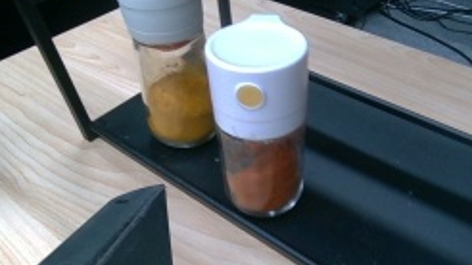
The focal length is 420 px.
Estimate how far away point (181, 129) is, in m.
0.347
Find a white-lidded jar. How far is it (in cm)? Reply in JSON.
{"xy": [258, 47], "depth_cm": 23.7}
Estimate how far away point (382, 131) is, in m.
0.388
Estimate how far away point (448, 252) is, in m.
0.297
